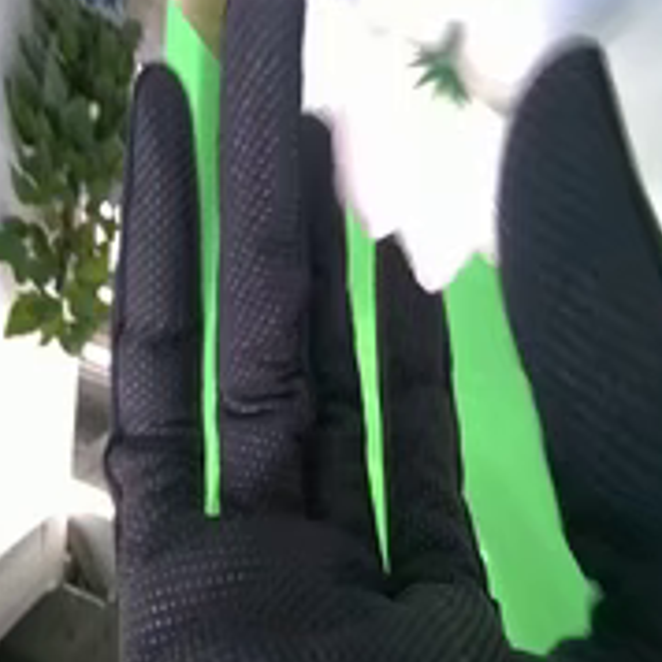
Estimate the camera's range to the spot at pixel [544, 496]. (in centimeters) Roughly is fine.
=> Approximately 113 centimeters
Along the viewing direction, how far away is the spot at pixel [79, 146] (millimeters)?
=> Approximately 2412 millimeters
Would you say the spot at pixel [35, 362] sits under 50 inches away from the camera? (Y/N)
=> N
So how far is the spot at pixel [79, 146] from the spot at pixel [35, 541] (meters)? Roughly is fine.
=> Approximately 1.78 meters
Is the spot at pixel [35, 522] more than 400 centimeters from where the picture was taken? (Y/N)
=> N
